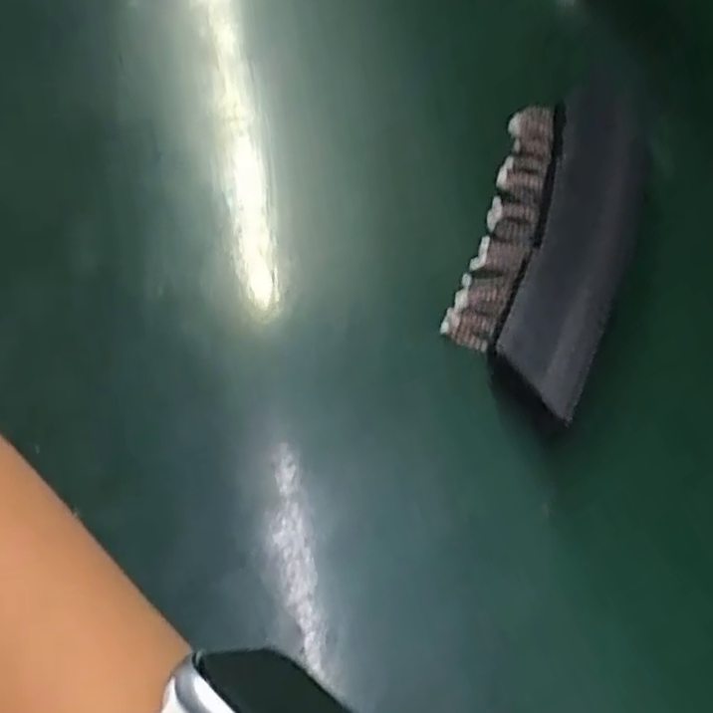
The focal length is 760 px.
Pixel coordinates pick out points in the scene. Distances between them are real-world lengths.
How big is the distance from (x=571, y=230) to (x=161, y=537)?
0.197m

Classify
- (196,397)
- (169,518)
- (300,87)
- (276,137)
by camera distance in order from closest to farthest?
(196,397), (169,518), (300,87), (276,137)

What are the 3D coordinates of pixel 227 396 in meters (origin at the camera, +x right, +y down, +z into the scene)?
(-0.045, 0.014, 0.265)

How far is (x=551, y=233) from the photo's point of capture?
29.2cm

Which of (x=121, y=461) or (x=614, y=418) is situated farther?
(x=614, y=418)

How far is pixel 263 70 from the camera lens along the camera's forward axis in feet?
1.845

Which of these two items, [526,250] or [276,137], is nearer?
[526,250]

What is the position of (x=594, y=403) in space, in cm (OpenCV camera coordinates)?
(9.9, 2.0, 31.7)

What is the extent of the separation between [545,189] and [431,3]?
0.293 meters

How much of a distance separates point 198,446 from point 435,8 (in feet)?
1.334

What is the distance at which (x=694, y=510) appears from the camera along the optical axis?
0.329 metres

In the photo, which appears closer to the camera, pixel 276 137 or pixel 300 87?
pixel 300 87

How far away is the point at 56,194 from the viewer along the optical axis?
1.567 ft

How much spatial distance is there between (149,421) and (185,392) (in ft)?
0.061

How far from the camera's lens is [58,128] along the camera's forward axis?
382 mm

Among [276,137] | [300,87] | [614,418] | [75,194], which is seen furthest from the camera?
[276,137]

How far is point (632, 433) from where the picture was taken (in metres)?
0.324

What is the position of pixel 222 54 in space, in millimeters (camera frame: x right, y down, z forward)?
(-81, -184, 462)

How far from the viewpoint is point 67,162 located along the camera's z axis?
1.423ft

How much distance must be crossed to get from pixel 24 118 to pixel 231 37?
0.435 feet

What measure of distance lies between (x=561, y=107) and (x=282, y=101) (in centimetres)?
34.1

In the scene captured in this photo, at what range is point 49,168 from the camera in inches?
17.31

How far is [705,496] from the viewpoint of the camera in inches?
12.85
